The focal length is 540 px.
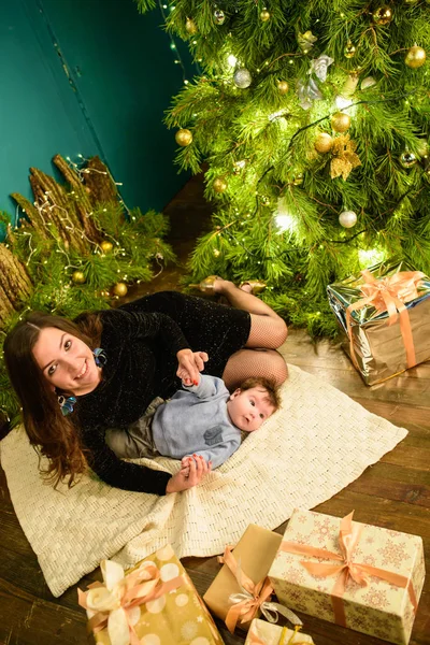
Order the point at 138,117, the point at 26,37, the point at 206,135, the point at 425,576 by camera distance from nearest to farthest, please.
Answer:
the point at 425,576, the point at 206,135, the point at 26,37, the point at 138,117

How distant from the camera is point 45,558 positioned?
1.78 metres

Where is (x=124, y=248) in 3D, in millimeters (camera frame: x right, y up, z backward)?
(-520, 422, -3119)

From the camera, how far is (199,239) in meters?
2.63

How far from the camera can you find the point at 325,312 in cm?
233

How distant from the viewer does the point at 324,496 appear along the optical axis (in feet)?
5.56

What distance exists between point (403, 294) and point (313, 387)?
49 cm

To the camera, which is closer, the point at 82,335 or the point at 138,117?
the point at 82,335

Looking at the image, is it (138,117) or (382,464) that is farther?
(138,117)

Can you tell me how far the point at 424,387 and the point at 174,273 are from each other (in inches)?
61.8

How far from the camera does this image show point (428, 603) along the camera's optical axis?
4.51 ft

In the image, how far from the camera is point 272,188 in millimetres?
2248

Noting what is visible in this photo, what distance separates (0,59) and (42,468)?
75.2 inches

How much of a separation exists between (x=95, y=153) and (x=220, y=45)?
4.56ft

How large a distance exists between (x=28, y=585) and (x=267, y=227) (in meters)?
1.57

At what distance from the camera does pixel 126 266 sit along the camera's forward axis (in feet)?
9.84

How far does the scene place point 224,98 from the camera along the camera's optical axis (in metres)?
2.18

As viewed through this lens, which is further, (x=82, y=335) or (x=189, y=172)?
(x=189, y=172)

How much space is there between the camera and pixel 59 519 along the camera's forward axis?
190 cm

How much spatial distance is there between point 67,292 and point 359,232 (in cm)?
144

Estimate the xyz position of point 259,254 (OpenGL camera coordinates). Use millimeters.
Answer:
(205, 314, -2506)

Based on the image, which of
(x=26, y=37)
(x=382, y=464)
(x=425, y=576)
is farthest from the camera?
(x=26, y=37)

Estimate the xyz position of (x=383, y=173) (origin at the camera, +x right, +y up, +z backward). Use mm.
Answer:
(648, 573, -2096)
